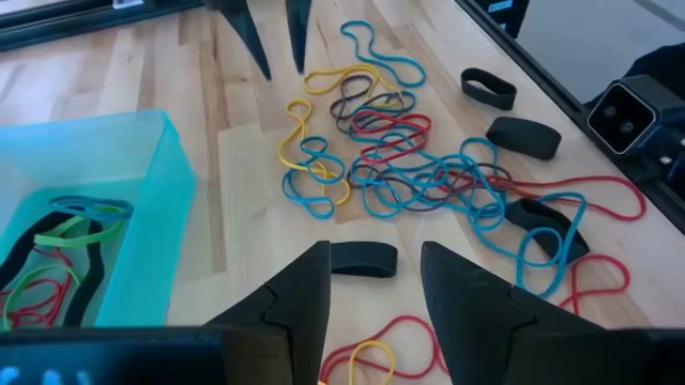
Would a 10 in advance of the TCP along its approach vector fall short of the shallow translucent green plastic bin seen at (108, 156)? Write 1 for yes and 0 for no. 0
Looking at the image, does the shallow translucent green plastic bin sit to the right of the end effector? Write 1 for yes and 0 for no. 0
